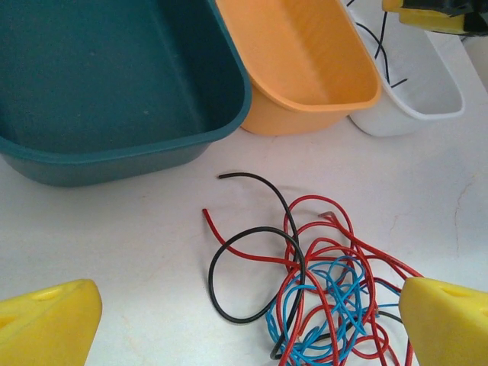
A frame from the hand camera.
what depth is the teal bin at pixel (119, 89) at
(in centimeters) Answer in JSON.
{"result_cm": 23.5}

How far do the fingertips need to slide left or right to match up with the orange bin at pixel (310, 68)? (in centimeters) Answer in JSON. Positive means left.
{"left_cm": -7.4}

How far forward is the white bin at pixel (429, 98), measured from the fingertips along where the gripper points? (in centimeters) Answer in JSON.
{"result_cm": 34.7}

